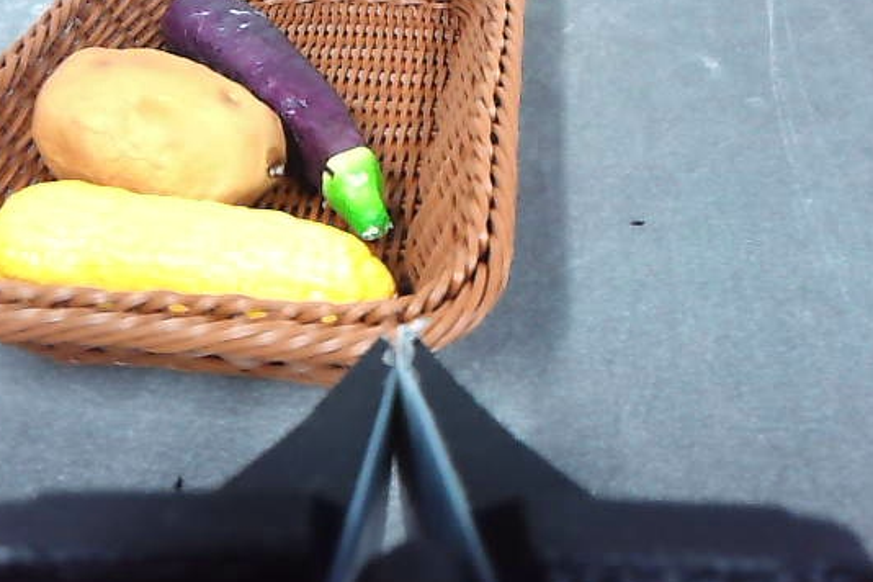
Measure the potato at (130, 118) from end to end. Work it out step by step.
Physical span ≈ 8.4 cm
Edges: (35, 107), (284, 137)
Span in the image = √((284 - 35)² + (137 - 107)²) = 251 px
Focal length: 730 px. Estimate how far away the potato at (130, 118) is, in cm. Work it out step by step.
Depth = focal length · physical span / span in the image = 730 · 8.4 / 251 = 24.4 cm
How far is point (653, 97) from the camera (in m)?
0.34
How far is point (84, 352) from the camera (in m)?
0.23
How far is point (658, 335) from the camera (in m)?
0.25
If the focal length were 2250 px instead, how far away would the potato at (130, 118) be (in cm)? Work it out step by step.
Depth = focal length · physical span / span in the image = 2250 · 8.4 / 251 = 75.3 cm
